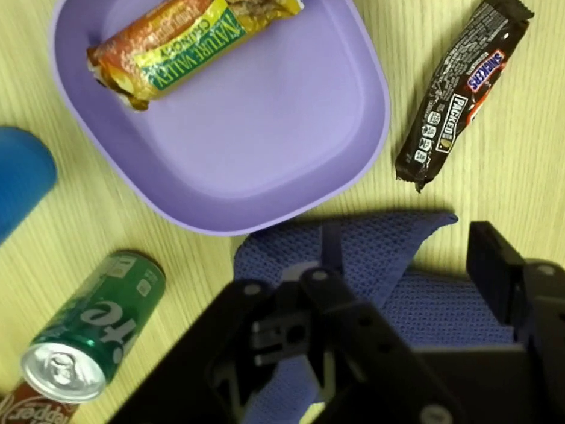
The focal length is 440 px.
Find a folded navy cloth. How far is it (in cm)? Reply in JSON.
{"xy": [432, 311], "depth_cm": 33.2}
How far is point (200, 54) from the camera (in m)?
0.26
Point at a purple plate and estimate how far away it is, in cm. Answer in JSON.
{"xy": [273, 141], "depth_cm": 30.9}
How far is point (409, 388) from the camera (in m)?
0.08
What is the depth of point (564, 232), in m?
0.33
